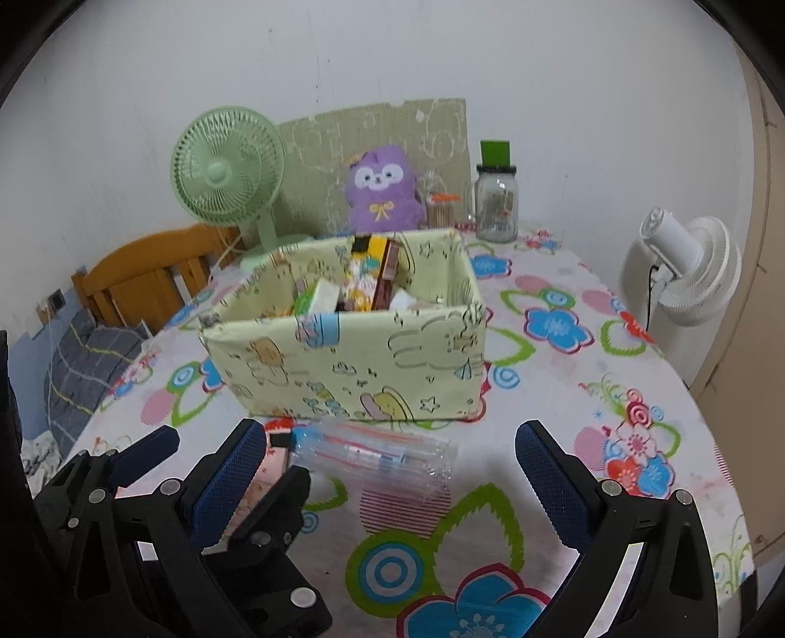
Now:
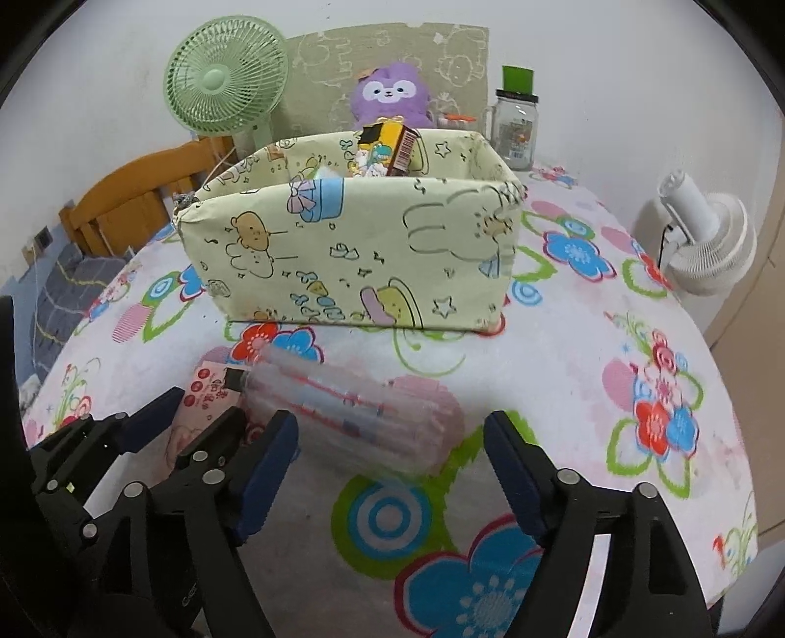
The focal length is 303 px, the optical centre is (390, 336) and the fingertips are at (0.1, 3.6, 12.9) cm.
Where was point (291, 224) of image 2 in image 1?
[299, 349]
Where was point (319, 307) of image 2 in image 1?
[327, 408]
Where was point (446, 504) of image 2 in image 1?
[435, 560]
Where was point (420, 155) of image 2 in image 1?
[407, 257]
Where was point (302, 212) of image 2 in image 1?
[308, 340]
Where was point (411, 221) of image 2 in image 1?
[394, 345]
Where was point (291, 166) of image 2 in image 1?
[294, 271]
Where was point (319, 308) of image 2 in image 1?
[327, 409]
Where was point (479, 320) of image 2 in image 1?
[460, 411]
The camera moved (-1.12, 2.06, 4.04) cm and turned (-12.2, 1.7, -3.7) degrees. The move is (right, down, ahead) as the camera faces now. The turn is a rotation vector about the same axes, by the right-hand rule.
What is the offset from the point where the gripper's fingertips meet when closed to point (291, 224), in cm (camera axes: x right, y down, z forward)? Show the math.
In image 1: (299, 349)
Lens distortion: too large to triangulate
Depth by eye: about 13.5 cm
Right of the camera: about -4.8 cm
Down from the camera: about -5.4 cm
From the fingertips = (right, down, depth) - fingertips = (-4.8, -5.4, 13.5) - (0.1, 3.6, 12.9) = (-4.9, -9.0, 0.6) cm
Between the fingers? no
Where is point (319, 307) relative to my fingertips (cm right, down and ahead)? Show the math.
In image 1: (327, 408)
Lens distortion: too large to triangulate
Depth by eye: about 18.0 cm
Right of the camera = (x - centre x) * depth / focal length = (319 - 390) * 18.0 / 303 = -4.2 cm
Down from the camera = (y - centre y) * depth / focal length = (307 - 336) * 18.0 / 303 = -1.7 cm
From the fingertips = (right, down, depth) - fingertips = (-4.2, -1.7, 18.0) - (0.1, 3.6, 12.9) = (-4.3, -5.3, 5.1) cm
Between the fingers? no
